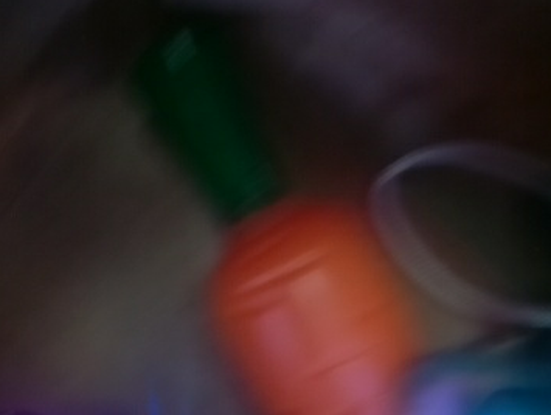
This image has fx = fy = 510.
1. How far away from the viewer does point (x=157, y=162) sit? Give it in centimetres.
Around 11.9 cm.
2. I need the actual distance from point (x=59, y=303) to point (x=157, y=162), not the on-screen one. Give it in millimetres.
Roughly 40 mm in a straight line.
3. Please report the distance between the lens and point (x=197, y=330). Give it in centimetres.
11.3 cm, roughly.
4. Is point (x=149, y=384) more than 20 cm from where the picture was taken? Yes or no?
No.
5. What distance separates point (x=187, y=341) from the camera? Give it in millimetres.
I'd estimate 113 mm.
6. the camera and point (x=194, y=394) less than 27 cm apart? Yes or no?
Yes.
